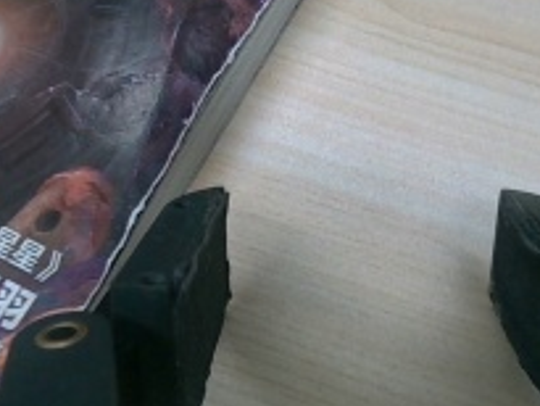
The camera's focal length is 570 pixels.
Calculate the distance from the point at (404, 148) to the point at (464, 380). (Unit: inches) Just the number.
1.9

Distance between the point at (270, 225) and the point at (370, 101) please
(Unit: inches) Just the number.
1.4

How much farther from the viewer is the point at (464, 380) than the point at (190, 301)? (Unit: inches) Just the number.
1.2

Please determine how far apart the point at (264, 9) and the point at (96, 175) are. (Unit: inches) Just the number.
2.1

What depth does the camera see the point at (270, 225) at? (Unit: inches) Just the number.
4.7

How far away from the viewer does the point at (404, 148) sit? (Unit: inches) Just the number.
4.8

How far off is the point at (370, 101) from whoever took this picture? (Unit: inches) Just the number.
5.0

